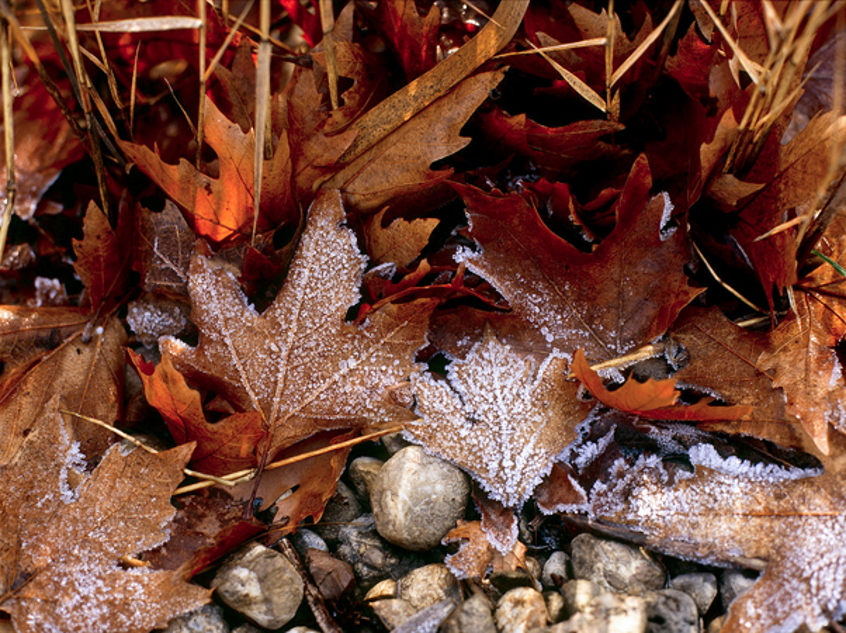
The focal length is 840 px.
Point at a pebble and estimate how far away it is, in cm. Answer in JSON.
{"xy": [418, 500], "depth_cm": 33.2}
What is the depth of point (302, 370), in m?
0.35
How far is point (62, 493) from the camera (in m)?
0.33
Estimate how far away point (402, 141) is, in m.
0.36
